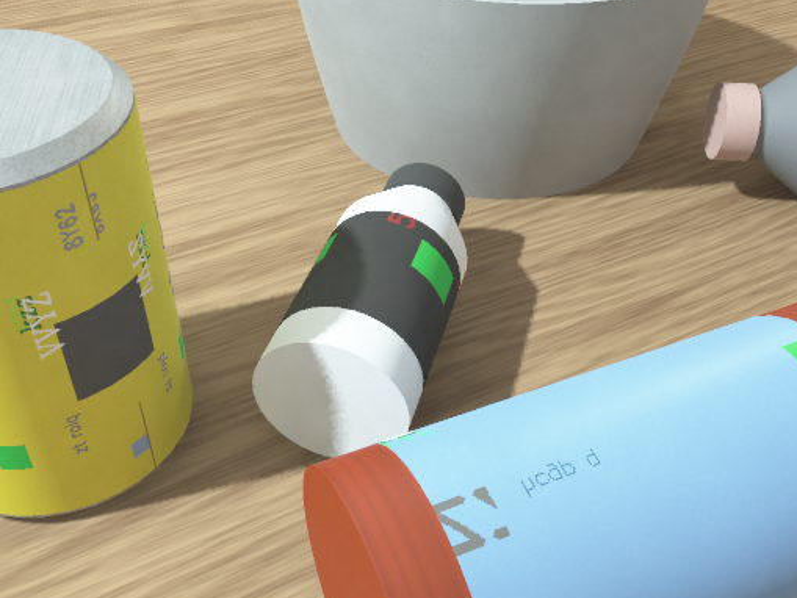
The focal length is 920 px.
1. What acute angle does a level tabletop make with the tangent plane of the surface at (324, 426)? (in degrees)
90 deg
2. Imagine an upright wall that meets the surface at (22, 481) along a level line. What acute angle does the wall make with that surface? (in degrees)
0 deg
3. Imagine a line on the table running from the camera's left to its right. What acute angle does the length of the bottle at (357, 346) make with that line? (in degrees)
74 deg
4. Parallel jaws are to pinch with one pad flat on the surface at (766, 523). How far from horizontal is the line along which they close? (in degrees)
41 deg
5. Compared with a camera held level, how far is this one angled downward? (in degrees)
40 deg
